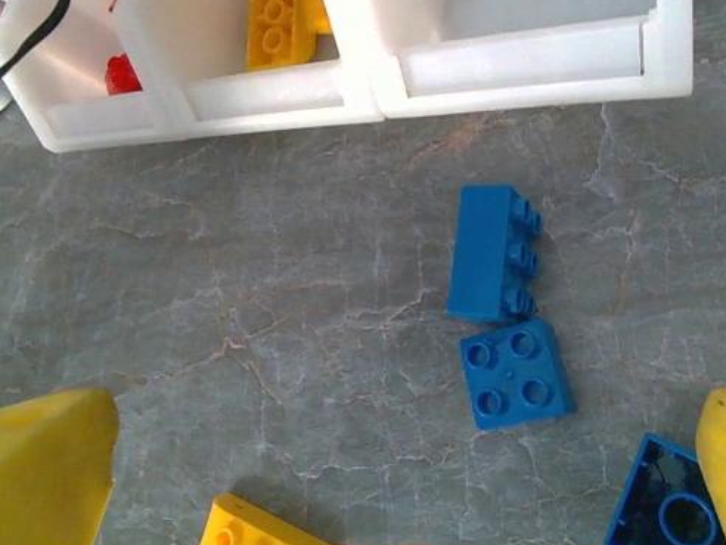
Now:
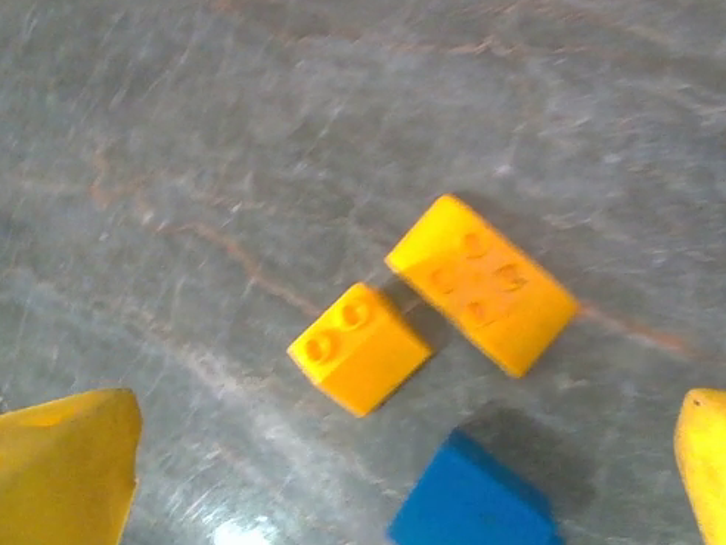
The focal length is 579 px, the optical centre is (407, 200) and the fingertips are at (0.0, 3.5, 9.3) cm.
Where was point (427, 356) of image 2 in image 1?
out of view
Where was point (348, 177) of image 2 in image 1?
[164, 506]
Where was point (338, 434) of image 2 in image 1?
out of view
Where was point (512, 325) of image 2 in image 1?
out of view
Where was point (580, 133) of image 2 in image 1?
[303, 389]
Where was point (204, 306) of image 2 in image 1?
out of view
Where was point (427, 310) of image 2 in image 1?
out of view
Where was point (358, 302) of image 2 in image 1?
out of view
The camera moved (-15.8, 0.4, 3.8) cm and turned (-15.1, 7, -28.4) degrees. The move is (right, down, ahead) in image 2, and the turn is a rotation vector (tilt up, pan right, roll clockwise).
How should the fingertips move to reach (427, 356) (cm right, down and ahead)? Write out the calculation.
Match in image 1: out of view, so can't triangulate
Estimated depth ≈ 20.1 cm
Right of the camera = (x - centre x) × depth / focal length = (427 - 407) × 20.1 / 579 = 0.7 cm
Down from the camera = (y - centre y) × depth / focal length = (356 - 200) × 20.1 / 579 = 5.4 cm
Offset = (right, down, depth) - fingertips = (0.7, 5.4, 20.1) - (0.0, 3.5, 9.3) = (0.7, 1.9, 10.8) cm
Is that point where the fingertips would close? no
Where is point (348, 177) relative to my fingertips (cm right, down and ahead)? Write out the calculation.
Match in image 1: (164, 506)
Lens distortion: small
Without the rotation = (164, 506) rotated by (15.1, -7, 28.4) degrees = (16, 188)
Shift in x = 16 - 348 = -332 px
Pixels from centre = 16 - 407 = -391 px
Depth = (focal length × move right - pixels from centre × move ahead) / shift = (579 × (-15.8) - (-391) × 3.8) / (-332) = (-9148.2 - (-1485.8)) / (-332) = -7662.4 / (-332) = 23.1 cm
Right of the camera = (x - centre x) × depth / focal length = (348 - 407) × 23.1 / 579 = -2.4 cm
Down from the camera = (y - centre y) × depth / focal length = (177 - 200) × 23.1 / 579 = -0.9 cm
Offset = (right, down, depth) - fingertips = (-2.4, -0.9, 23.1) - (0.0, 3.5, 9.3) = (-2.4, -4.4, 13.8) cm
Is that point where the fingertips would close? no
